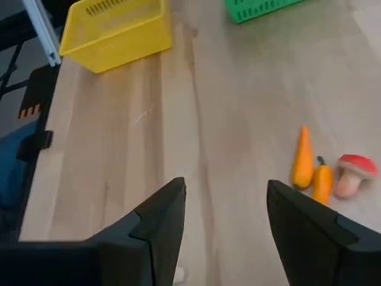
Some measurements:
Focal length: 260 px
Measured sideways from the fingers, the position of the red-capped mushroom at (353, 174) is 10.3 centimeters to the right.
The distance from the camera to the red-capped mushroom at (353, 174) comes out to 19.6 centimeters.
